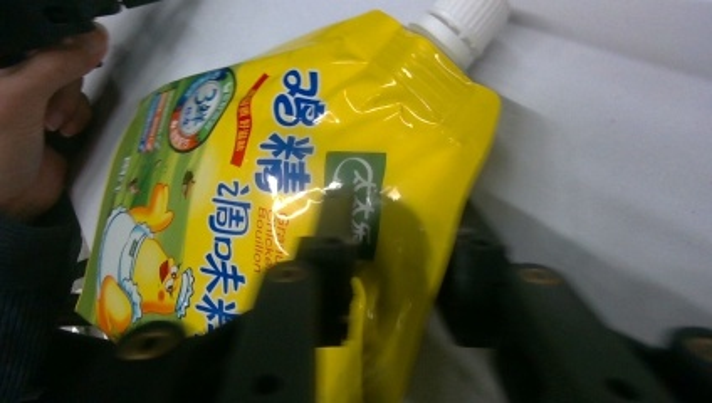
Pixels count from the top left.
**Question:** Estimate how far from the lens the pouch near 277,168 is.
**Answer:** Around 0.113 m.

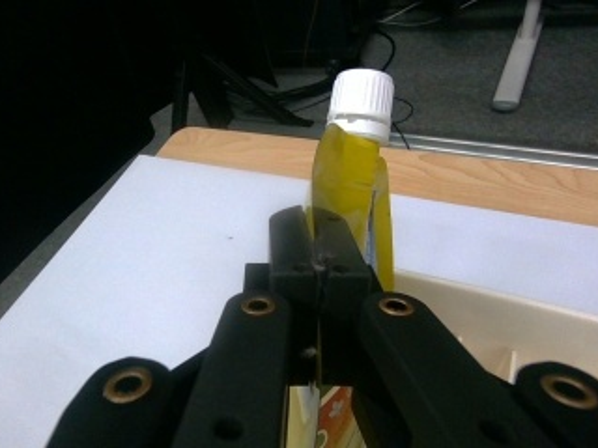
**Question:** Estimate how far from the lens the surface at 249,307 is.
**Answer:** Around 0.074 m.

